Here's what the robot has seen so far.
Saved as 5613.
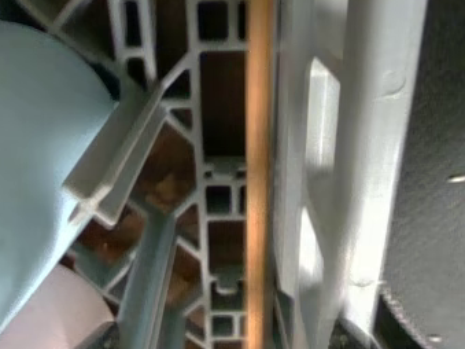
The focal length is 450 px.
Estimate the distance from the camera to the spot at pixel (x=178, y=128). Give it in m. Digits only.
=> 0.166
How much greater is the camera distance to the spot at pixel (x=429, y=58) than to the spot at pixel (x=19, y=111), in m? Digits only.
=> 0.057
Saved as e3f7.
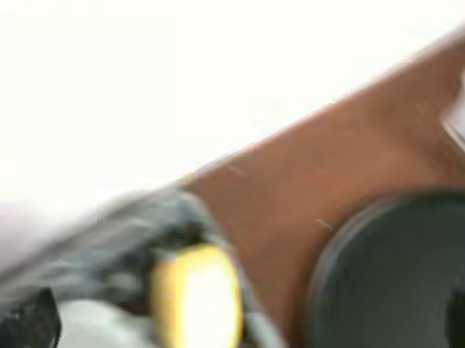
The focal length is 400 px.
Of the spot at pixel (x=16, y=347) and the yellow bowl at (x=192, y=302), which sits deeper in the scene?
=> yellow bowl at (x=192, y=302)
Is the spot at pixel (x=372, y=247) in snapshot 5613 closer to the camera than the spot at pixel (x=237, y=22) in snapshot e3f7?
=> Yes.
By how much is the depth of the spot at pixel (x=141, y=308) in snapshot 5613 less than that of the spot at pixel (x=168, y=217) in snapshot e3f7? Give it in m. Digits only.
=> 0.312
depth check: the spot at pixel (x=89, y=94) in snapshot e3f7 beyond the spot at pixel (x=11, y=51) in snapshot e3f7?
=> Yes.
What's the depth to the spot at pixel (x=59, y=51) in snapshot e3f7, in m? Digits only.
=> 0.364
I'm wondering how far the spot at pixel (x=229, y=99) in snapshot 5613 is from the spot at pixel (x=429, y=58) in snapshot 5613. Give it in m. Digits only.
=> 0.076
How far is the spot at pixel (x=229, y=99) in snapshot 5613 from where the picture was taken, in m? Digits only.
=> 0.168
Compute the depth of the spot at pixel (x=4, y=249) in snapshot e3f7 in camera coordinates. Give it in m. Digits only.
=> 0.468
